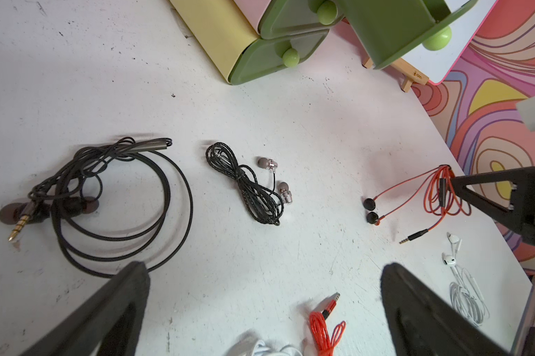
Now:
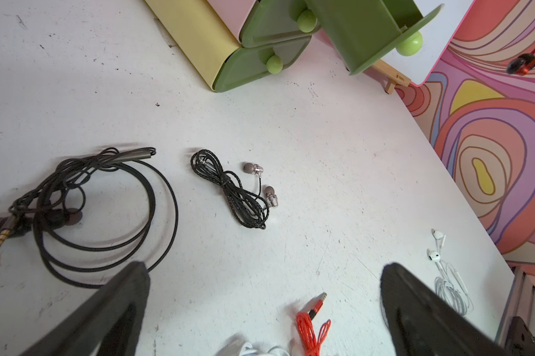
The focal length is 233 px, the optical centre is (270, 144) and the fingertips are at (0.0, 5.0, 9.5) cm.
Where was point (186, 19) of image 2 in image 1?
[204, 9]
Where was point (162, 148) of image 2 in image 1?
[178, 139]
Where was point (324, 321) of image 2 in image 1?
[338, 322]
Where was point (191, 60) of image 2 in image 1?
[207, 51]
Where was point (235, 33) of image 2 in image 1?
[254, 23]
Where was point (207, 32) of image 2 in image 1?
[225, 23]
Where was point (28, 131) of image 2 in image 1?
[48, 118]
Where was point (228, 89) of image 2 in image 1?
[243, 82]
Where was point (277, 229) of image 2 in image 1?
[291, 226]
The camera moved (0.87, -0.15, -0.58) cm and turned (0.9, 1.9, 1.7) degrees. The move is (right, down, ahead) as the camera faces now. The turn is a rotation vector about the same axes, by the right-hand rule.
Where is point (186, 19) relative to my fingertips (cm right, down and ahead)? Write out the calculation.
Same point in image 1: (204, 9)
Lens distortion: small
With the camera's turn undone = (204, 9) rotated by (-0.9, -1.9, -1.7) degrees = (192, 15)
Parallax in x = 192 - 186 = 6 px, too small to triangulate
Depth by eye ≈ 26.2 cm
Right of the camera ≈ -9.4 cm
Down from the camera ≈ -13.2 cm
Offset = (right, down, depth) - fingertips = (-9.4, -13.2, 26.2) - (0.0, 5.0, 9.5) = (-9.4, -18.2, 16.7) cm
Between the fingers? no
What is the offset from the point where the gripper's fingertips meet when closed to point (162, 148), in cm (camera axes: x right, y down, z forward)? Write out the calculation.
Same point in image 1: (178, 139)
Lens distortion: small
With the camera's turn undone = (178, 139) rotated by (-0.9, -1.9, -1.7) degrees = (169, 146)
Parallax in x = 169 - 162 = 7 px, too small to triangulate
Depth by eye ≈ 23.0 cm
Right of the camera = (x - centre x) * depth / focal length = (162 - 270) * 23.0 / 233 = -10.7 cm
Down from the camera = (y - centre y) * depth / focal length = (148 - 144) * 23.0 / 233 = 0.4 cm
Offset = (right, down, depth) - fingertips = (-10.7, 0.4, 23.0) - (0.0, 5.0, 9.5) = (-10.7, -4.6, 13.5) cm
Between the fingers? no
